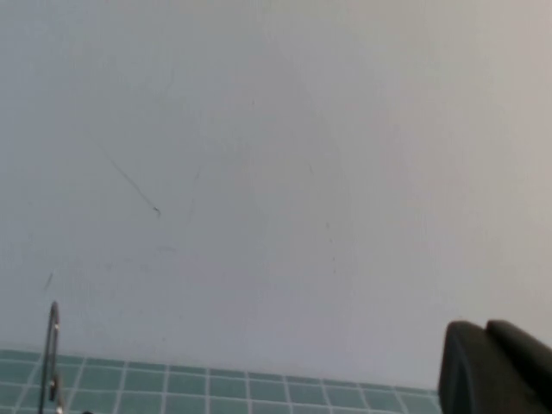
Depth to point (237,34), please. A rough figure will do. Answer: 54 cm.
From this vantage point, how far off is point (403,155)? A rough figure will do. Answer: 60 cm.
How far is point (186,217) from point (528,84)? A rough figure will do. Answer: 41 cm.
Does point (211,259) sit beyond the 29 cm mark from the camera? Answer yes or no. Answer: Yes.
